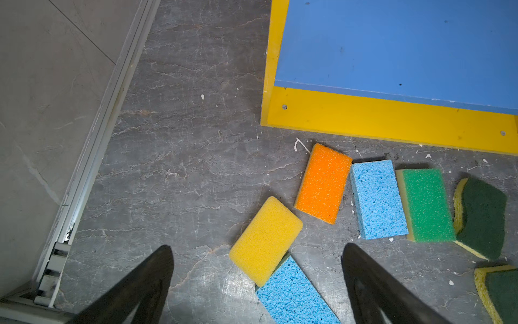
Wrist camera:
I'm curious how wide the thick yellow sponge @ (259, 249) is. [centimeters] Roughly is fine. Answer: 7 centimetres.
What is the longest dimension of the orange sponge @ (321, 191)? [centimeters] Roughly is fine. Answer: 11 centimetres.
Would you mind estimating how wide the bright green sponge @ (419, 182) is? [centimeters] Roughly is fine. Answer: 7 centimetres.
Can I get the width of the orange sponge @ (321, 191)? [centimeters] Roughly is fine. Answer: 7 centimetres.
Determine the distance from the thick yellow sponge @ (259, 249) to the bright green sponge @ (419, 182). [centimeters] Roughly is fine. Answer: 30 centimetres.
